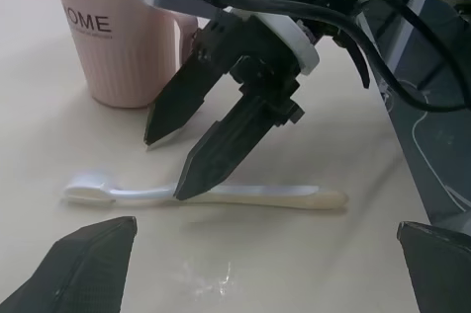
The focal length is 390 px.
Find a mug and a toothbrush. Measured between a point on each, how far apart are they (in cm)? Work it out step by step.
Mug: at (119, 52), depth: about 26.5 cm
Toothbrush: at (242, 195), depth: about 25.8 cm
Difference across the image: about 13.0 cm
Depth difference = 26.5 - 25.8 = 0.7 cm
Straight-line distance = sqrt(difference across the image^2 + depth difference^2) = sqrt(13.0^2 + 0.7^2) = 13.0 cm
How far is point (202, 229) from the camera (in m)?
0.249
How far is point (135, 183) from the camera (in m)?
0.267
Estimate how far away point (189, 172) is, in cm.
22.7
